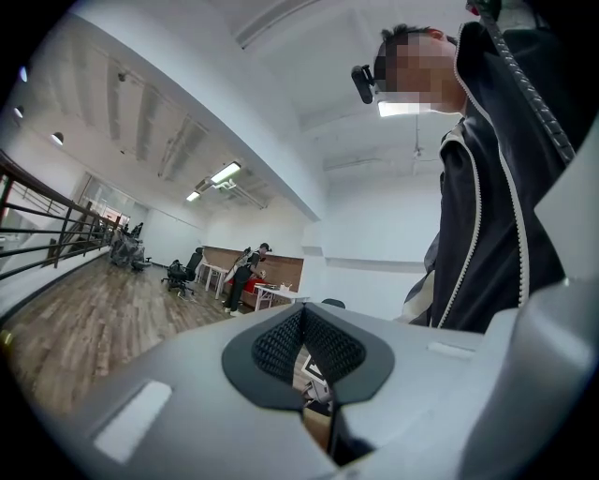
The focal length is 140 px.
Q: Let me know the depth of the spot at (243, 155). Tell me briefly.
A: Looking through the camera, the spot at (243, 155) is about 1.303 m away.
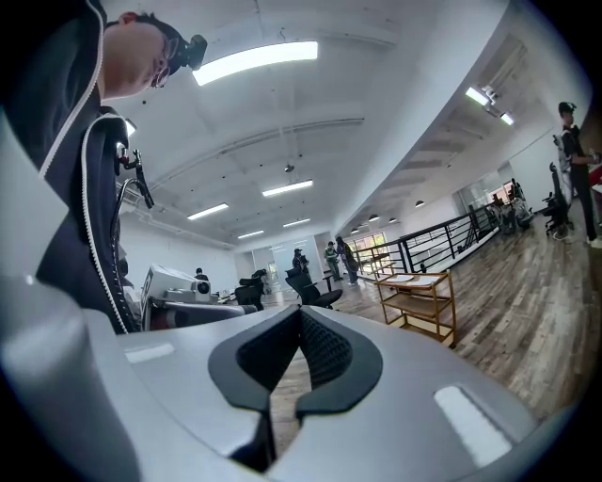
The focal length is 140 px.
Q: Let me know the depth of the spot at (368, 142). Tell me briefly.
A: Looking through the camera, the spot at (368, 142) is about 2.407 m away.
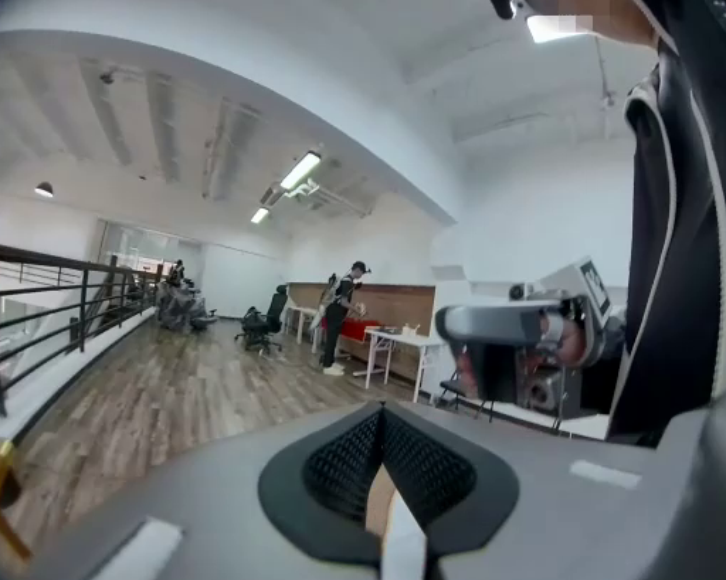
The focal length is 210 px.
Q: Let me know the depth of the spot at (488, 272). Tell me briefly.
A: Looking through the camera, the spot at (488, 272) is about 2.035 m away.
